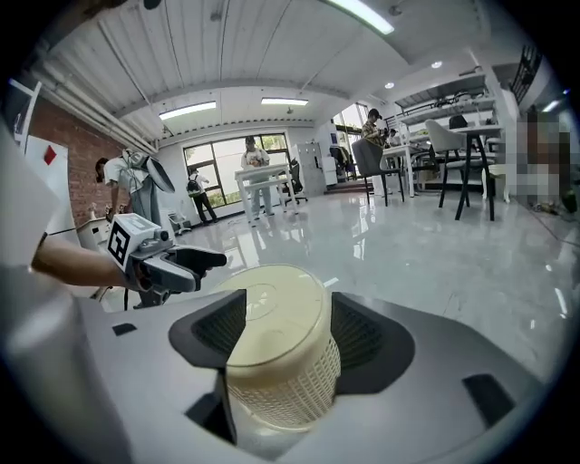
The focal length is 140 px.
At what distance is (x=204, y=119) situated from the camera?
2.774 meters

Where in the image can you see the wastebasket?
[276, 352]

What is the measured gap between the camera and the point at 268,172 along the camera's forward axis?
1.921 meters

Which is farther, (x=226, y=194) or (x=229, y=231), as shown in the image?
(x=226, y=194)

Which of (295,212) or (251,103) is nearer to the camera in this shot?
(295,212)

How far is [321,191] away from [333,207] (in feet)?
9.448

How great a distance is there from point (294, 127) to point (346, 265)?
17.692 feet

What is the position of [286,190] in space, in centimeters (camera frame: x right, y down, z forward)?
(-1.9, -104.0, 365.6)

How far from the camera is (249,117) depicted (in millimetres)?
3406

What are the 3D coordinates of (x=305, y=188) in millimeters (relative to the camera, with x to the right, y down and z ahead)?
(608, -1330, 4436)

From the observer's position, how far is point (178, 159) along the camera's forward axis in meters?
3.272

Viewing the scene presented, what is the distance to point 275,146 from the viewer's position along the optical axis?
4.462 metres

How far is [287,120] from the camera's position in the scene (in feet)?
13.379

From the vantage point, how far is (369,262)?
22.67 inches

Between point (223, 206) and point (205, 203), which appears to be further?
point (223, 206)

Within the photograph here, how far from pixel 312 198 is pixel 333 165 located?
1.833 metres

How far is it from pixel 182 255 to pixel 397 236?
1.012 metres

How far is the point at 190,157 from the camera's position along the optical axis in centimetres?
352.5
